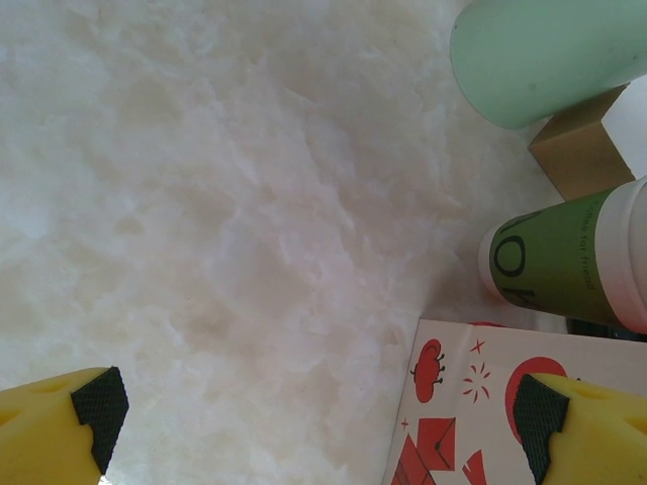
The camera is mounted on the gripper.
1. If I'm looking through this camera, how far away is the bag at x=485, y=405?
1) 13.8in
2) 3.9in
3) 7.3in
3
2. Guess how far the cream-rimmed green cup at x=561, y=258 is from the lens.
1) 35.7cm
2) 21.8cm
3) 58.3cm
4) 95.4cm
2
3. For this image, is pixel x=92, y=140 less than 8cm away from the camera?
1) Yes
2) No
2
